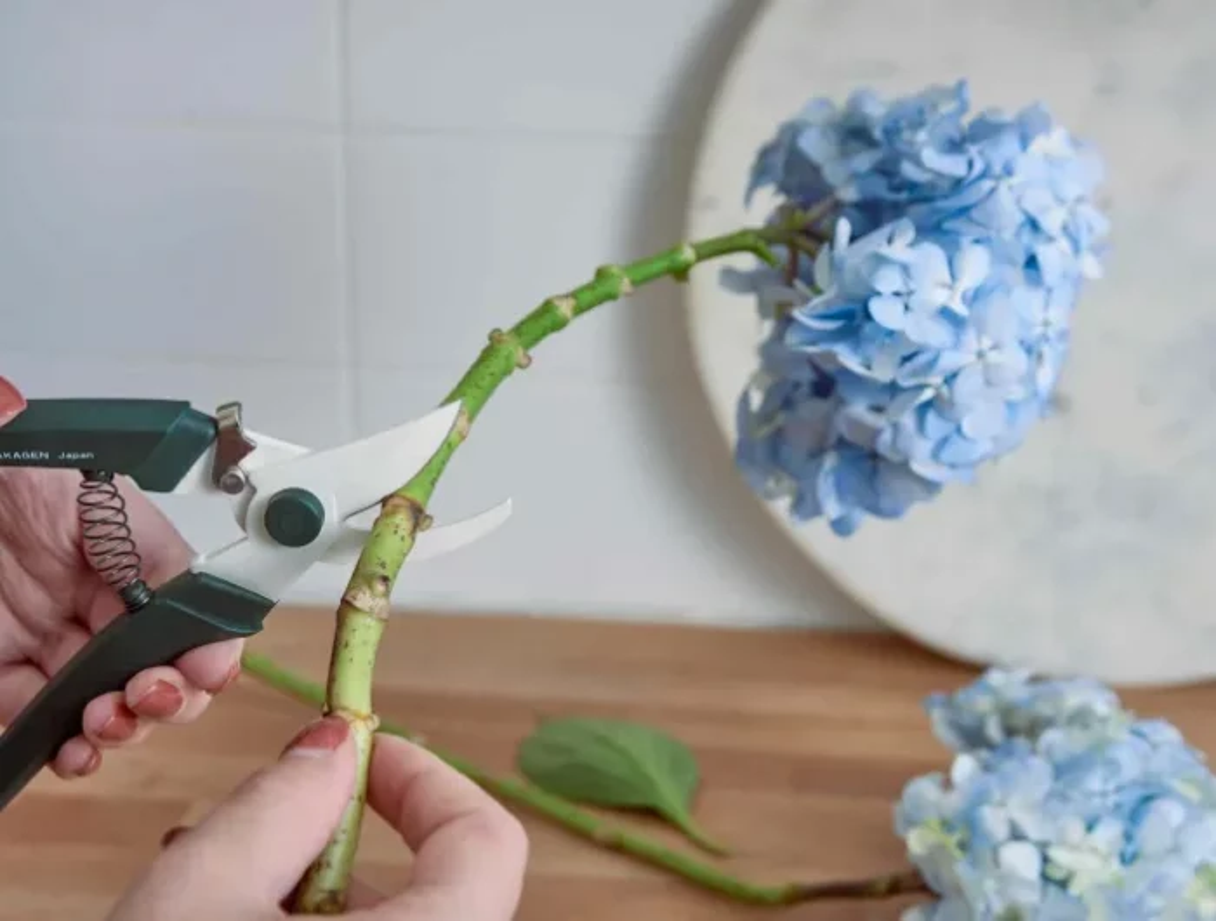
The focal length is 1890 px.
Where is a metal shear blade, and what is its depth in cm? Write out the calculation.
Pixel: (358, 518)
Edges: (195, 466), (490, 532)
Size in pixels = sqrt((490 - 195)**2 + (532 - 466)**2) = 302 px
True size ~ 7.8 cm
Distance from the camera = focal length * true size / size in pixels = 1890 * 7.8 / 302 = 48.8 cm
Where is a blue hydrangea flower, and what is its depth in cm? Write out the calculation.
Pixel: (912, 298)
Edges: (819, 516), (992, 113)
Size in pixels = sqrt((992 - 819)**2 + (516 - 113)**2) = 439 px
True size ~ 11.9 cm
Distance from the camera = focal length * true size / size in pixels = 1890 * 11.9 / 439 = 51.2 cm
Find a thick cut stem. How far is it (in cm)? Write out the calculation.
Pixel: (617, 834)
Edges: (242, 662), (925, 892)
Size in pixels = sqrt((925 - 242)**2 + (892 - 662)**2) = 721 px
True size ~ 23.5 cm
Distance from the camera = focal length * true size / size in pixels = 1890 * 23.5 / 721 = 61.6 cm
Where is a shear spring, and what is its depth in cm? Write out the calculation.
Pixel: (110, 537)
Edges: (87, 471), (134, 609)
Size in pixels = sqrt((134 - 87)**2 + (609 - 471)**2) = 146 px
True size ~ 3.8 cm
Distance from the camera = focal length * true size / size in pixels = 1890 * 3.8 / 146 = 49.2 cm
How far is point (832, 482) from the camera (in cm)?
53.7
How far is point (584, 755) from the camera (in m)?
0.657
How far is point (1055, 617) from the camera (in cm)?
72.5
